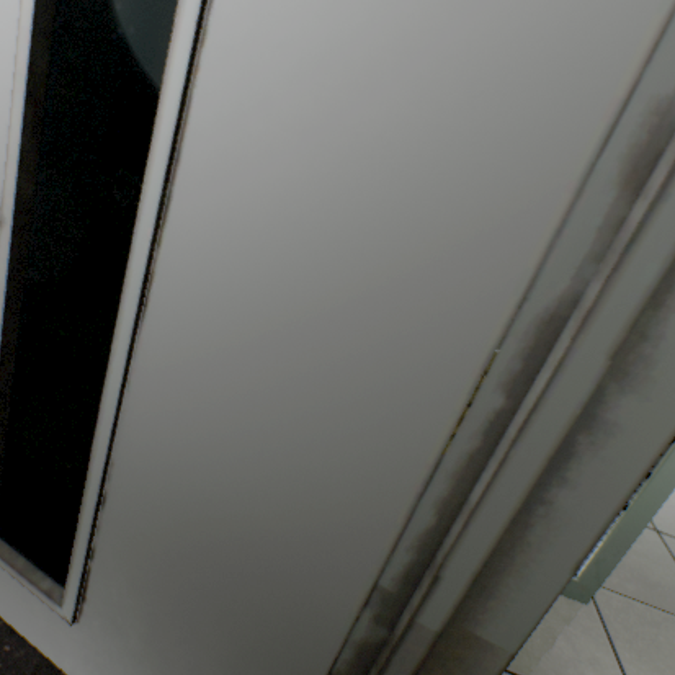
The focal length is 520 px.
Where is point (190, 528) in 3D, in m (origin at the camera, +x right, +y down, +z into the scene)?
(-0.26, 0.32, 0.90)

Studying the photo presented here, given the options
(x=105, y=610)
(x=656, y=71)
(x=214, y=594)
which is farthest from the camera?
(x=105, y=610)

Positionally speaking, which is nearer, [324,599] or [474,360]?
[474,360]

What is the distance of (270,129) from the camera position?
0.64 metres

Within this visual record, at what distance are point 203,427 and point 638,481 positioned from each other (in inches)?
24.3

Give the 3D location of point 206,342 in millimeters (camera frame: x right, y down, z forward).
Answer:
(-199, 6, 773)

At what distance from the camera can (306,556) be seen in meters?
0.83

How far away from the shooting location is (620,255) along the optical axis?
61 cm

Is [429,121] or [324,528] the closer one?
[429,121]

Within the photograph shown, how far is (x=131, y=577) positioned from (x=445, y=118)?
965 millimetres

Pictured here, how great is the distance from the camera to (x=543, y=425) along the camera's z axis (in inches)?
27.8

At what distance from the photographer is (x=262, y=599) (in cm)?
89

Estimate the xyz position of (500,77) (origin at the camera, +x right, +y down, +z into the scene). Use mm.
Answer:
(167, -271, 541)

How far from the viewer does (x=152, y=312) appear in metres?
0.79

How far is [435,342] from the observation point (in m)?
0.65

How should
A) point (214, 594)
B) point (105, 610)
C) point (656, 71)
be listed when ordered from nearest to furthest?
point (656, 71) < point (214, 594) < point (105, 610)

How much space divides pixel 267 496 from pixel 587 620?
164 centimetres

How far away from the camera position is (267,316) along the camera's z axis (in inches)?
28.5

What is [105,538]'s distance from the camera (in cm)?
100

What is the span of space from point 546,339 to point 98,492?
31.4 inches

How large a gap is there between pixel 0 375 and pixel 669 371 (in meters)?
1.09

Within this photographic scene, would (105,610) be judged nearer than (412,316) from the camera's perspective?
No

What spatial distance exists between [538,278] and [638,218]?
120mm
